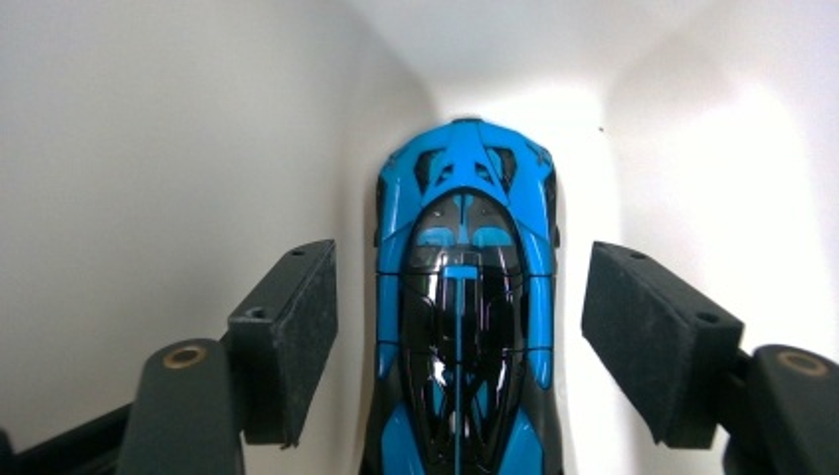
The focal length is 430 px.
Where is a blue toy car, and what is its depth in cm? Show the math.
Pixel: (464, 420)
Endpoints: (378, 296), (553, 296)
Apparent size = 553 - 378 = 175 px
True size: about 6.2 cm
Depth = focal length * true size / apparent size = 430 * 6.2 / 175 = 15.2 cm
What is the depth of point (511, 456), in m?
0.14
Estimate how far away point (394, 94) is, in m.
0.20
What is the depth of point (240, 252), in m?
0.20
